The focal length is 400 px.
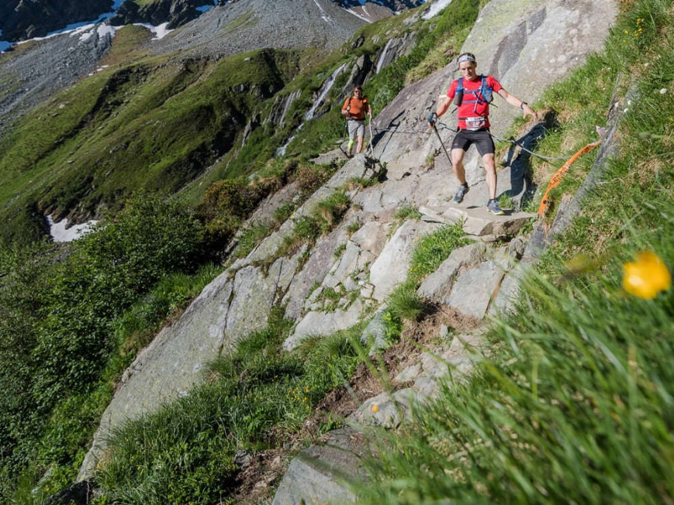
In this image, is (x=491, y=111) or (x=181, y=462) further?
(x=491, y=111)

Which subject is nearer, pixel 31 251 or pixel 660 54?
pixel 660 54

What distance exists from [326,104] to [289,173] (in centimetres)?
4012

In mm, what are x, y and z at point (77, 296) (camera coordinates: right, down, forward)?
(-9910, 1679, 15974)

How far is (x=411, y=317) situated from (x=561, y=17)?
30.8 feet

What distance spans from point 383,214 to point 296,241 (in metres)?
3.07

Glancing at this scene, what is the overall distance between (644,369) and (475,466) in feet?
1.66

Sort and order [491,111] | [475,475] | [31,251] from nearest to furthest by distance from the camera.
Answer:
1. [475,475]
2. [491,111]
3. [31,251]

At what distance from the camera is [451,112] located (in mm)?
12590

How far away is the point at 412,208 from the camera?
361 inches

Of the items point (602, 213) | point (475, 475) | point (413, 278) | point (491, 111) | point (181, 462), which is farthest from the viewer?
point (491, 111)

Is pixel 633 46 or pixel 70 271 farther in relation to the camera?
pixel 70 271

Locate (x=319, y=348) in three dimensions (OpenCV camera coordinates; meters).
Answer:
(-0.28, 1.68, 7.06)

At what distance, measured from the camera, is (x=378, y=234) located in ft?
31.1

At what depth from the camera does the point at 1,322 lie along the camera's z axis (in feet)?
77.2

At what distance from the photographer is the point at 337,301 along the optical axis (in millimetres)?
8968

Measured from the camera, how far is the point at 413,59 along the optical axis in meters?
21.6

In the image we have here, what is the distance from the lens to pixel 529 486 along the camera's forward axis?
0.96 m

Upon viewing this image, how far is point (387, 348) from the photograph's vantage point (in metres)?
5.93

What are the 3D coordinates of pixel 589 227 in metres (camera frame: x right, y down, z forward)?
(2.38, -0.24, 3.70)

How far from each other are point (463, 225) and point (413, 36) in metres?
38.6

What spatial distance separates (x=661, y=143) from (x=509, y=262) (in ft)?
7.23

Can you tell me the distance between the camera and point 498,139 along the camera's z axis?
895 centimetres
